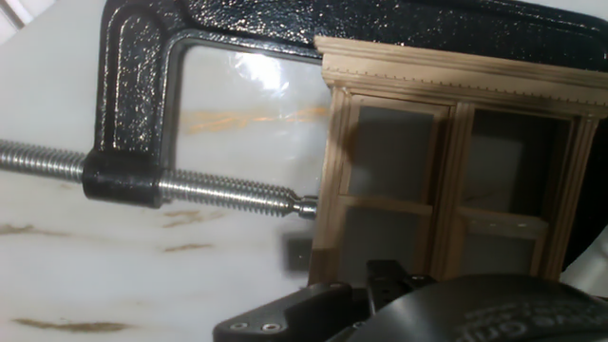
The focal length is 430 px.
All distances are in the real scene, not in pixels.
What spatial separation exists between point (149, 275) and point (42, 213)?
2.81 inches

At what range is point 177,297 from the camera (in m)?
0.263

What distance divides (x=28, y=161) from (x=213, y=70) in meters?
0.109

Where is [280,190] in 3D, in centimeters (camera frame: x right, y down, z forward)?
(-1.7, 1.0, 24.5)

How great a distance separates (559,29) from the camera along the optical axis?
227mm

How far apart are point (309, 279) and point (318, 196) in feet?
0.151

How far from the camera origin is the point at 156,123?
22.7 cm

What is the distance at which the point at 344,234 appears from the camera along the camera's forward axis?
0.783 feet

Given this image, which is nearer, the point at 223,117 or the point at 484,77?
the point at 484,77

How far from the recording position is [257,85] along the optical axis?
242 millimetres

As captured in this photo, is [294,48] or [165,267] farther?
[165,267]

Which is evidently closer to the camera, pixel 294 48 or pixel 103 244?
pixel 294 48

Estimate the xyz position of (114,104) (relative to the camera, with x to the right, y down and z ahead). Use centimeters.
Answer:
(-10.4, -3.7, 22.9)

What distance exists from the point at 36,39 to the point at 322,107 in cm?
16.1

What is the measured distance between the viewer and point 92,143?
246mm

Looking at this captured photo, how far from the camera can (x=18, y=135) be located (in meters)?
0.244

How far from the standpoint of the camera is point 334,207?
231mm

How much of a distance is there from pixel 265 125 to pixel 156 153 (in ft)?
0.201

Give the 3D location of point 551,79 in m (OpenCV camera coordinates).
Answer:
(0.118, -0.046, 0.211)

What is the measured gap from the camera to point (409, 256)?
9.55 inches

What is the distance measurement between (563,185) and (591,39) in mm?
78
